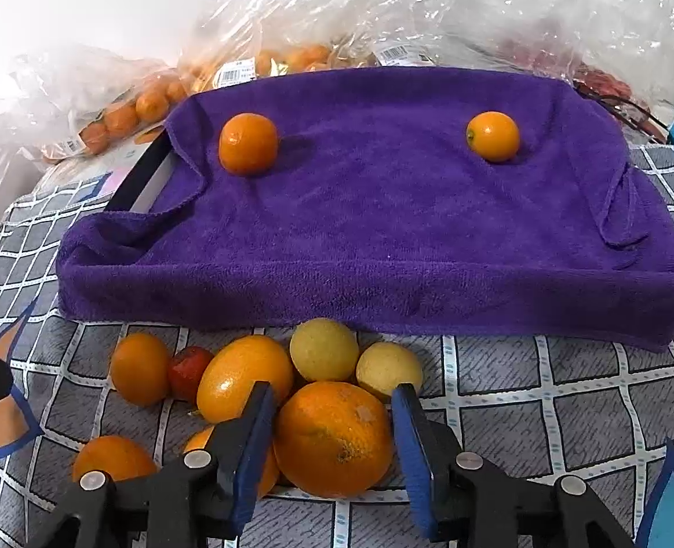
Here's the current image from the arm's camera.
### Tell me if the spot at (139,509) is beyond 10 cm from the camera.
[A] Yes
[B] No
[B] No

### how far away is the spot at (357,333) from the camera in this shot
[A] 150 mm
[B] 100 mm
[A] 150 mm

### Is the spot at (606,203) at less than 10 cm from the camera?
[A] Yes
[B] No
[B] No

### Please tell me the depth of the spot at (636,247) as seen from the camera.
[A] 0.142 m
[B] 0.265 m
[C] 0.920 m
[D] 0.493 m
[A] 0.142 m

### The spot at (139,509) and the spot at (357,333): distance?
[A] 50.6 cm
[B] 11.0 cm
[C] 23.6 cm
[B] 11.0 cm

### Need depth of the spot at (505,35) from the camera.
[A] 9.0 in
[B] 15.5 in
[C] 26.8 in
[A] 9.0 in

